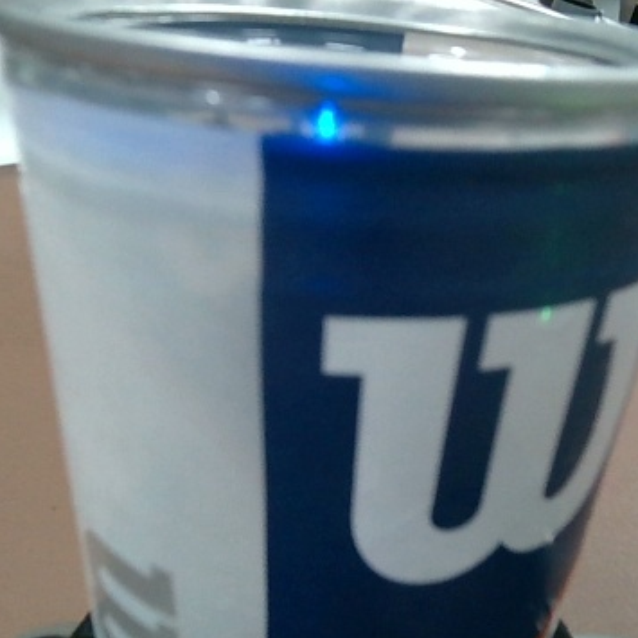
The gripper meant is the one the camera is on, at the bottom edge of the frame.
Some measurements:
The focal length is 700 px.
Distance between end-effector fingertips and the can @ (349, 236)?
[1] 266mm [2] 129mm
[2] 129mm
